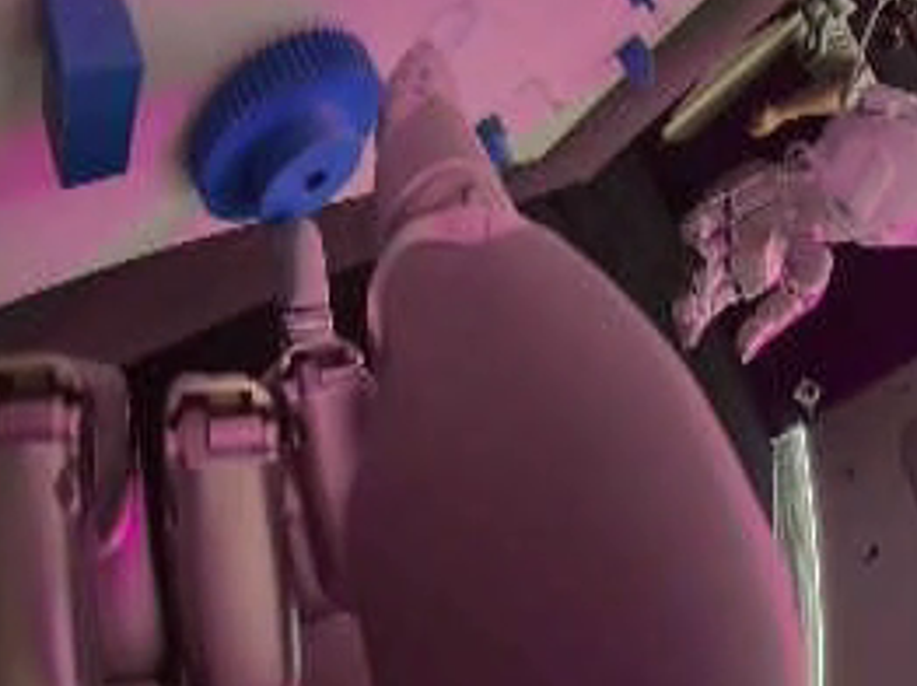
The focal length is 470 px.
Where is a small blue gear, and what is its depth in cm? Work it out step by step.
Pixel: (285, 134)
Edge pixels: (204, 197), (370, 64)
Size in the image = sqrt((370 - 204)^2 + (197 - 64)^2) = 213 px
Real size ≈ 5.5 cm
Distance from the camera = focal length * real size / size in the image = 470 * 5.5 / 213 = 12.1 cm
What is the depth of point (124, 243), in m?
0.136
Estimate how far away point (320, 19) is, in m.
0.111
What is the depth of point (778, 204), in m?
0.305
